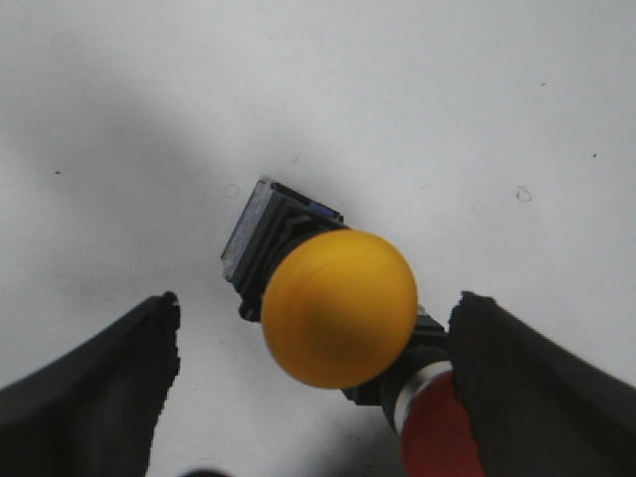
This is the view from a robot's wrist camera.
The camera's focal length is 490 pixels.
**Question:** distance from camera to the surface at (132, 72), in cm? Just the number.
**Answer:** 16.0

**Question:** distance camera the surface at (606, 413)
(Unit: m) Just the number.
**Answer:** 0.067

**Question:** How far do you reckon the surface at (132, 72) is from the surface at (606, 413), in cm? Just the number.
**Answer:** 15.6

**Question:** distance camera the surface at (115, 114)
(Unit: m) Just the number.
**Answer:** 0.161

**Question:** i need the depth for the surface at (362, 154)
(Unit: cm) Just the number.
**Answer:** 19.0

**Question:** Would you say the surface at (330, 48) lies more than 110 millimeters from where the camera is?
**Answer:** Yes.

